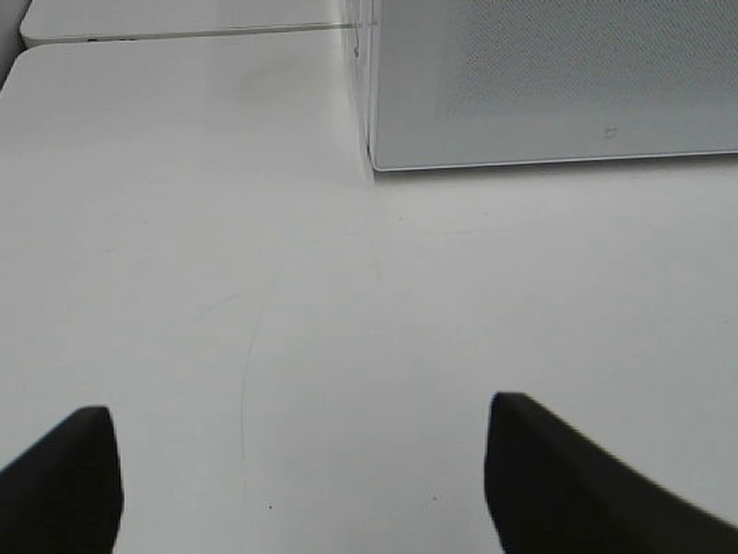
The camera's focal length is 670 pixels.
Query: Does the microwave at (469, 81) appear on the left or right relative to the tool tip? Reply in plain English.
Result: From what I can see, right.
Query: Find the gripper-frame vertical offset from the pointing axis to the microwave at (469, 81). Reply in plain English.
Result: Move 1.8 inches up.
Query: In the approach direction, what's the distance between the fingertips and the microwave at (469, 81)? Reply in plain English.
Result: About 14.8 inches, forward only.
